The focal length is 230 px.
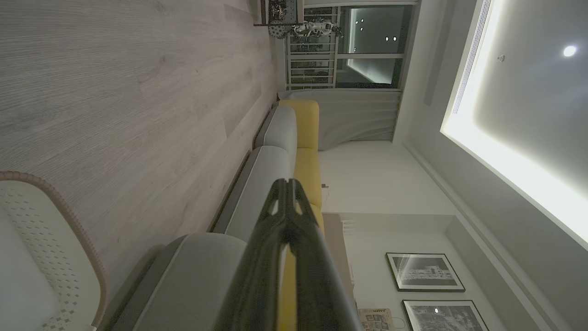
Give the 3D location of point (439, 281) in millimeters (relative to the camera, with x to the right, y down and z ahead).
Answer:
(1420, 1195, 2088)

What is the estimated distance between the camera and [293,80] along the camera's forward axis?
3.85 meters

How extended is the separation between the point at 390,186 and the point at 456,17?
8.548 ft

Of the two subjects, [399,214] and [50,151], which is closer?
[50,151]

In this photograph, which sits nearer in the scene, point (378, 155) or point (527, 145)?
point (527, 145)

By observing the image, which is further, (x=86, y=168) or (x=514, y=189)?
(x=514, y=189)

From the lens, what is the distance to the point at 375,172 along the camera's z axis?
3.26 m

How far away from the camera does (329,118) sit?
380.0 centimetres

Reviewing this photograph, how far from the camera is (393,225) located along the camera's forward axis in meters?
2.59

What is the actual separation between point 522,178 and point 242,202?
2744mm

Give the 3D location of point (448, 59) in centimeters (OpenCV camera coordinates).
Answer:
(231.1, -145.3, 323.9)

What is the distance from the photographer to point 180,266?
616 millimetres

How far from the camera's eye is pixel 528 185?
2060mm

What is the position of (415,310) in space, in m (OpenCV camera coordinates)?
(1.051, 1.306, 1.847)

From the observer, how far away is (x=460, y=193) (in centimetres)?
281.7

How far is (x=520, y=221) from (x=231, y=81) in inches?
113.63

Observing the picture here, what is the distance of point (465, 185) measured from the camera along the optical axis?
9.100ft

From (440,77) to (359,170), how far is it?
6.317ft

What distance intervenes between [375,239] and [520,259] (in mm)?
1327

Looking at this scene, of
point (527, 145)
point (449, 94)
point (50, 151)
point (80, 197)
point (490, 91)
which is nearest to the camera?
point (50, 151)

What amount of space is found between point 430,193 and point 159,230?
306.2cm

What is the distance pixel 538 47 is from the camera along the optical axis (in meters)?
2.05

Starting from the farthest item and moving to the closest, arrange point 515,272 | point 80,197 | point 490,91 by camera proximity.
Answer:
1. point 490,91
2. point 515,272
3. point 80,197
